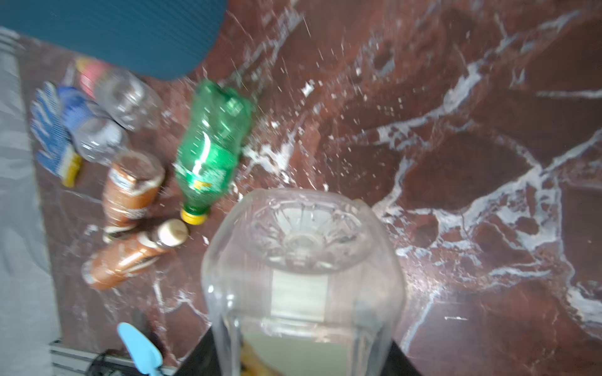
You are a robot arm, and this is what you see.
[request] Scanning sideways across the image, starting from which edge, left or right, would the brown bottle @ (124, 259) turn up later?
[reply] right
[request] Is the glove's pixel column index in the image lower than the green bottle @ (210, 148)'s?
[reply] yes
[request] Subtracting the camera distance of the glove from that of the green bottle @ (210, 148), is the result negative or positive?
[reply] negative
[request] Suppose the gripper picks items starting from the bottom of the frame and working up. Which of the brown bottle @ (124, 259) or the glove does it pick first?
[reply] the brown bottle
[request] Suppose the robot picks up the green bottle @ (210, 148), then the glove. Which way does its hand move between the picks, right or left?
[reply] left
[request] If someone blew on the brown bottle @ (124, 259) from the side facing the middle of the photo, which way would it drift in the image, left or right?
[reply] left
